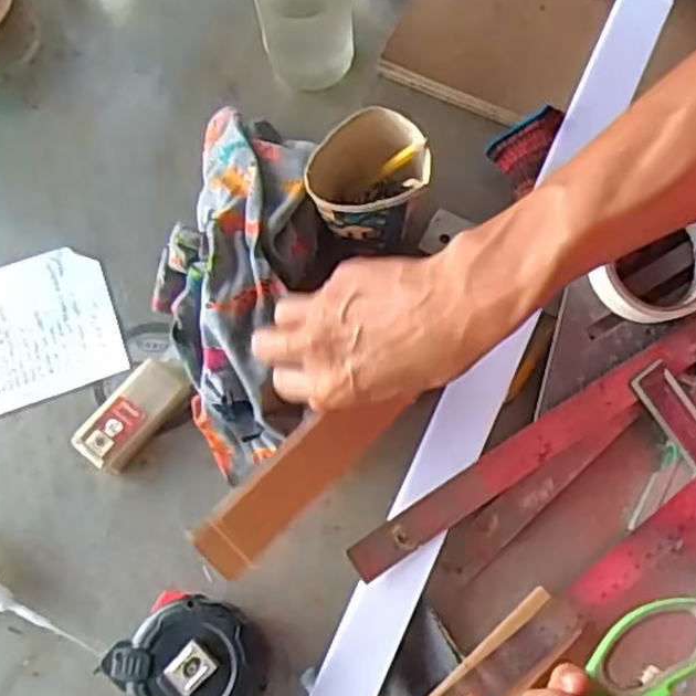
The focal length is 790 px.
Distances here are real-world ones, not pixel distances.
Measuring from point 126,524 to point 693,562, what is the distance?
383mm

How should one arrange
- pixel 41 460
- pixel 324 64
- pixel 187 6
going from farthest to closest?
pixel 187 6, pixel 324 64, pixel 41 460

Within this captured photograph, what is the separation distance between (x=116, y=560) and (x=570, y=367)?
33.4 centimetres

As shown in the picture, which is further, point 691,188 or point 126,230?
point 126,230

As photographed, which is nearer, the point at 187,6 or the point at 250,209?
the point at 250,209

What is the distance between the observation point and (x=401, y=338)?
400 mm

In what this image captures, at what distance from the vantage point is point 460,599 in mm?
512

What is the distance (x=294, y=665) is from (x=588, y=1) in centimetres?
54.8

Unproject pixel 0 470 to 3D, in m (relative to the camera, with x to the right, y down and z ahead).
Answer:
(-0.238, 0.085, 0.562)

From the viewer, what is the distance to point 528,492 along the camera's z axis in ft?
1.71

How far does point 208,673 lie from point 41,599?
0.440ft

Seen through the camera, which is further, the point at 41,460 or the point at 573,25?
the point at 573,25

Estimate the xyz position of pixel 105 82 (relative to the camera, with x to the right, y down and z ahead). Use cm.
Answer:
(-19.1, -21.0, 65.3)

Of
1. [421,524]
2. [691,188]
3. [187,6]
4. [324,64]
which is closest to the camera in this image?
[691,188]

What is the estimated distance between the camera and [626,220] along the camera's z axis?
1.176 ft

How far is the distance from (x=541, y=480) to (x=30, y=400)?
36.1 centimetres

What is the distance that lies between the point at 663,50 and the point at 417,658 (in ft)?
1.55

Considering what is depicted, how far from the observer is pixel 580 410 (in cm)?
51.9

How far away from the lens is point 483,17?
0.63m

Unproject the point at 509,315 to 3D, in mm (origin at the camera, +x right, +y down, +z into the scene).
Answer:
(79, -16, 382)

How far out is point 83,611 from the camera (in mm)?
524

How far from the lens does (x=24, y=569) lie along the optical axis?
0.54 meters

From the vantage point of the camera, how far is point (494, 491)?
1.696 feet
